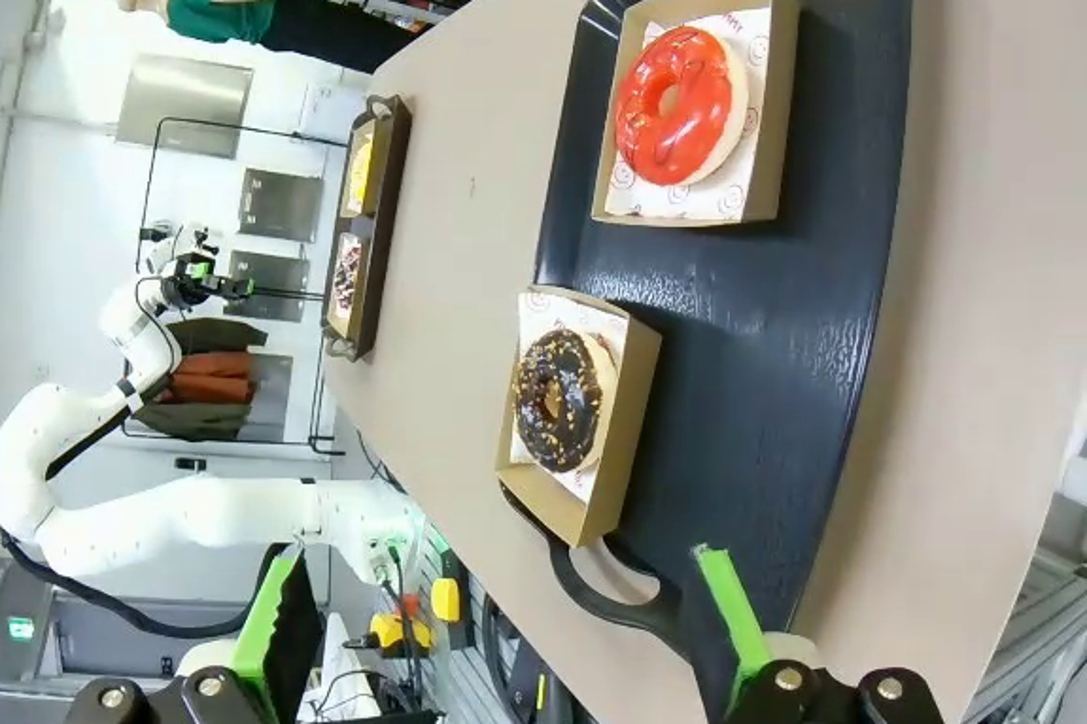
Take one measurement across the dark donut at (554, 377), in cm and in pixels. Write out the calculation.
Physical span ≈ 9.2 cm
Edge pixels: (557, 329), (557, 471)
Span in the image = 471 - 329 = 142 px
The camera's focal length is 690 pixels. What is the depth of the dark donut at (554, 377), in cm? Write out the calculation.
Distance = focal length · physical span / span in the image = 690 · 9.2 / 142 = 44.7 cm
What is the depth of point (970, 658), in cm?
20.5
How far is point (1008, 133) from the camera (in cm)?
20.4
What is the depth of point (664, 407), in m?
0.391
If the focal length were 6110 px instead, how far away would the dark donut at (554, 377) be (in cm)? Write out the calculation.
Distance = focal length · physical span / span in the image = 6110 · 9.2 / 142 = 395.9 cm
